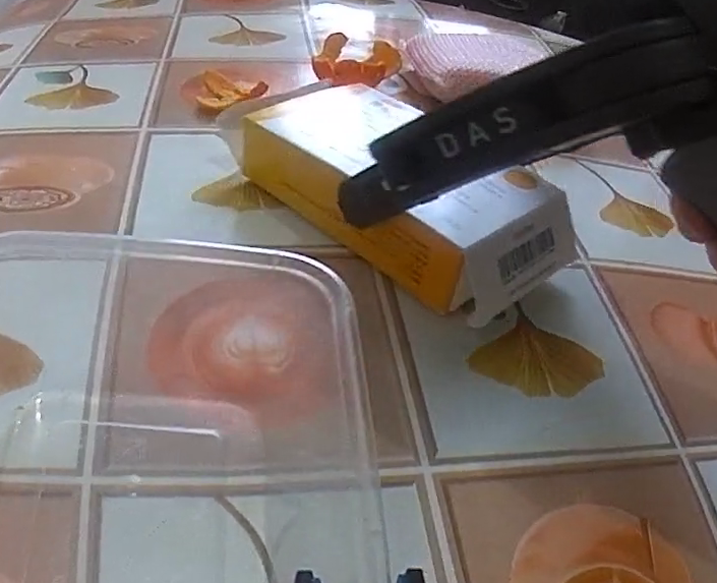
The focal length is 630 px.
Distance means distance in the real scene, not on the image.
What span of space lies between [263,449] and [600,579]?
107mm

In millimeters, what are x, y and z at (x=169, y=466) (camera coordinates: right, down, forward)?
(-53, 47, 164)

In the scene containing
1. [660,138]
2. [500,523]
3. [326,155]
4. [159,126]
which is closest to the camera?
[660,138]

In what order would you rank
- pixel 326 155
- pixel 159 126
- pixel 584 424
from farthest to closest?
pixel 159 126 → pixel 326 155 → pixel 584 424

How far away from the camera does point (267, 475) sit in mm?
168

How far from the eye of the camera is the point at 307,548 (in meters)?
0.153

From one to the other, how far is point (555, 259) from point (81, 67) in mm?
305

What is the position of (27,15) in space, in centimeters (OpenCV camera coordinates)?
(-27.0, -25.1, 44.1)

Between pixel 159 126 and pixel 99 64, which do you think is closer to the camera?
pixel 159 126

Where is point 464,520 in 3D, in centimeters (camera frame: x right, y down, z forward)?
(3.1, 6.4, 16.7)

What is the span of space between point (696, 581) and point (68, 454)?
0.196 metres

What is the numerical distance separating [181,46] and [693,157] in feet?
1.134

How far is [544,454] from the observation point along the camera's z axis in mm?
190

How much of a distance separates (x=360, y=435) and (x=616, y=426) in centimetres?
9.3

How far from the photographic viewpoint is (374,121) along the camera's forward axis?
0.256 metres

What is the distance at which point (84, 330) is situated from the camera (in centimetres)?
19.5

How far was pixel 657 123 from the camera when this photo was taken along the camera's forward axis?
0.137 m

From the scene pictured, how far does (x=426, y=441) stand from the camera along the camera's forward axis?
0.186 m

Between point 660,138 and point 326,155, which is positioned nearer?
point 660,138

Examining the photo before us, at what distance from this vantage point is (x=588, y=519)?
6.85 inches

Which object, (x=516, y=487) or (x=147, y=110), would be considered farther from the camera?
(x=147, y=110)

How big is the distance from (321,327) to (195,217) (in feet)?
0.256

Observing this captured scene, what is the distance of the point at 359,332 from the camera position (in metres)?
0.215
